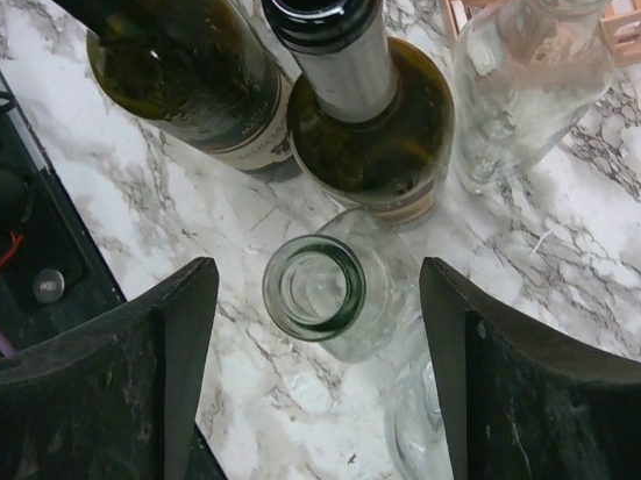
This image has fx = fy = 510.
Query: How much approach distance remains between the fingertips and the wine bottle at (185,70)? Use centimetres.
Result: 10.6 cm.
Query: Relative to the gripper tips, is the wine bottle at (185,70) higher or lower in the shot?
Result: The wine bottle at (185,70) is higher in the shot.
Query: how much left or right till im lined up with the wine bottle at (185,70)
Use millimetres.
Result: Close to 61 mm to the left.
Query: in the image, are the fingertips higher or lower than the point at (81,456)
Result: In the image, the fingertips appear higher than the point at (81,456).
